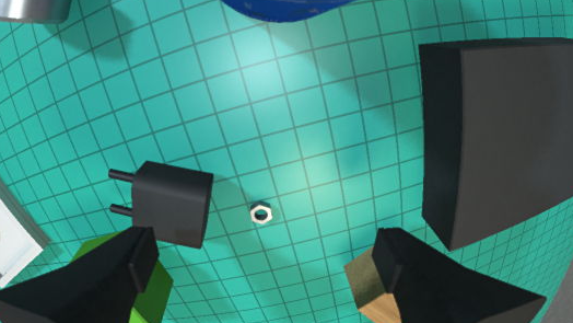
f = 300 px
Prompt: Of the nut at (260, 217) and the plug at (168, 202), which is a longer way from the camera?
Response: The nut.

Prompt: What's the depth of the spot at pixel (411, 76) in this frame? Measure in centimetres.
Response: 12.5 centimetres.

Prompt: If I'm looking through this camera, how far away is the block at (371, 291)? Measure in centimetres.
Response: 13.7 centimetres.

